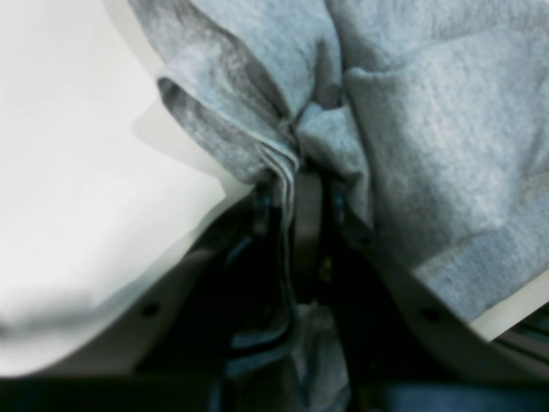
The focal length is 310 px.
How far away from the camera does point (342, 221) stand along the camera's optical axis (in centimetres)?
9.5

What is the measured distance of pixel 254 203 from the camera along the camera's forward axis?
0.339 feet

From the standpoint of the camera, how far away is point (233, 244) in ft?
0.290

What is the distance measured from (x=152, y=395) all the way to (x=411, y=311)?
0.159 feet

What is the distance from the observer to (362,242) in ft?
0.281

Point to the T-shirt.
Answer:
[442,143]

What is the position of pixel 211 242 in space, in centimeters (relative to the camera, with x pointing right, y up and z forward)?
(-1.7, -1.0, 8.8)

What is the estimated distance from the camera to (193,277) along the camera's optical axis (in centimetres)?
7.5

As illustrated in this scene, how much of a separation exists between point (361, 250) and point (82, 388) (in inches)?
2.52

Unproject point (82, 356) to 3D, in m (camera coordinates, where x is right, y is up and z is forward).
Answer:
(-0.032, -0.025, 0.055)

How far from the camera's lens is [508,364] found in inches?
1.99

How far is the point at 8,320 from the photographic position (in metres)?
0.108

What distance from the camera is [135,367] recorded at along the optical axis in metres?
0.052
